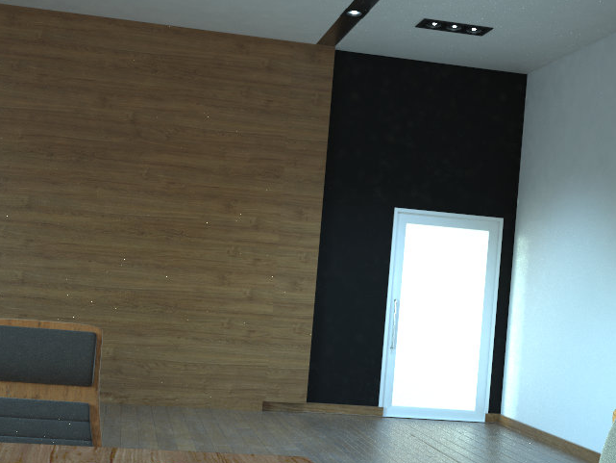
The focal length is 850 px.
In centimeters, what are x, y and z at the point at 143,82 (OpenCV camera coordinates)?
(-161, -145, 831)

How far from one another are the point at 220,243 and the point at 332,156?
147 cm

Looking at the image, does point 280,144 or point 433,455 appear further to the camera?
point 280,144

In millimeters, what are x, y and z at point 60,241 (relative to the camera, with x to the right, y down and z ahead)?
(-2382, 92, 8077)

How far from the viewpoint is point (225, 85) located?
848cm

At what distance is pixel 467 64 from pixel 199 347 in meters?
4.04

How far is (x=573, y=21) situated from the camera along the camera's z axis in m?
7.45

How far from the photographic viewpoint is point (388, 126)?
892cm

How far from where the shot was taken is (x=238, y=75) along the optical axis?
851cm

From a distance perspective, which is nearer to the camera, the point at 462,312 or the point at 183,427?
the point at 183,427

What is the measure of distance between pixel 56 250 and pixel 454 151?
13.8ft

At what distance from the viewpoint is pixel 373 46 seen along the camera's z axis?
863 cm

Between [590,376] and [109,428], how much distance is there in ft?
13.5

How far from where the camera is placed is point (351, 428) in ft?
25.8

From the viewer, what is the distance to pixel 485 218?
909 centimetres

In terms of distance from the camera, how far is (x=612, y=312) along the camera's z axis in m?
7.23

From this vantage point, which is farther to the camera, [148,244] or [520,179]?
[520,179]

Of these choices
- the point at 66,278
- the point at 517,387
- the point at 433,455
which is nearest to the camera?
the point at 433,455

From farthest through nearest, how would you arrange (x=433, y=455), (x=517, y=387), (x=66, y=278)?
(x=517, y=387) → (x=66, y=278) → (x=433, y=455)

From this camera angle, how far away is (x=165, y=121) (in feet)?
27.3

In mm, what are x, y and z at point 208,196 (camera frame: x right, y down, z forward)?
(-989, -341, 8396)

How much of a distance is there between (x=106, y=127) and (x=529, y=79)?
4.45m

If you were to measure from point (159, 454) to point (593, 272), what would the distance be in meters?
5.96
